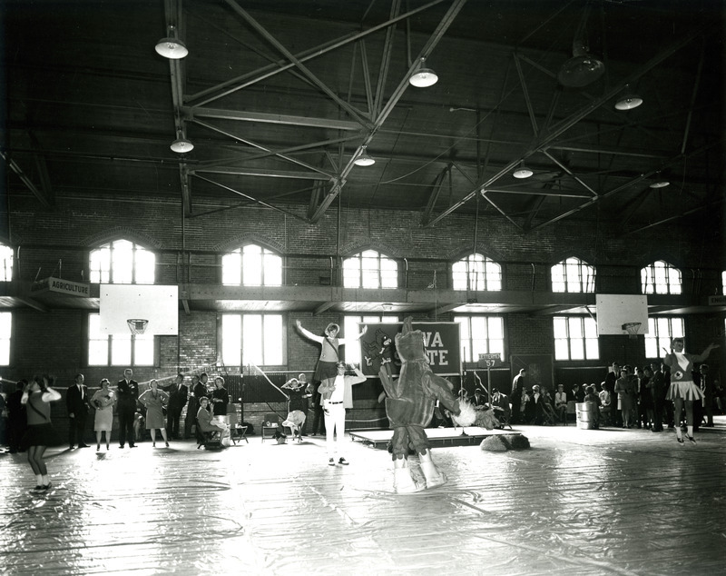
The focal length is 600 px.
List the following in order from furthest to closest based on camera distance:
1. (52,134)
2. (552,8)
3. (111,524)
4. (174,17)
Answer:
(52,134) > (552,8) > (174,17) > (111,524)

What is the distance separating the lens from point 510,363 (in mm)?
18406

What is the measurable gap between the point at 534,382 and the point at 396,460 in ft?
43.4

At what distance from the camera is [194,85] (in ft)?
44.6

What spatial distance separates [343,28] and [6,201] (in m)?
9.81

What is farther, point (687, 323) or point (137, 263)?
point (687, 323)

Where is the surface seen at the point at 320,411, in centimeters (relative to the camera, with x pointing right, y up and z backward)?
(-107, -313, -1516)

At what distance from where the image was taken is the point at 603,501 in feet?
18.6

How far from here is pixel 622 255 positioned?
19906mm

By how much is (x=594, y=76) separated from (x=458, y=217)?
27.8 feet

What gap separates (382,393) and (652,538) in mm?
2849

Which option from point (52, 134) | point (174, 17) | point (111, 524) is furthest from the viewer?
point (52, 134)

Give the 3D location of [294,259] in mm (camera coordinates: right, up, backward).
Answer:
(-1973, 823, -17156)

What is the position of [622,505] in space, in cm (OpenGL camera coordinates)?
(240, -201, -550)

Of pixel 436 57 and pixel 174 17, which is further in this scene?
pixel 436 57

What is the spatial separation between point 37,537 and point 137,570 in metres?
1.42

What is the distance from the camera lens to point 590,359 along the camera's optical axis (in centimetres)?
1916

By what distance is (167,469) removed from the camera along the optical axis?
857 centimetres

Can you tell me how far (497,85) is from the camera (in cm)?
1430

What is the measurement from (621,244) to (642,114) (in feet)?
17.2

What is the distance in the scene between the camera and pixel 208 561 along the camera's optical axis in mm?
4051

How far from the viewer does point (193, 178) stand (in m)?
16.2

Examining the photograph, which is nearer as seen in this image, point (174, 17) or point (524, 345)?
point (174, 17)
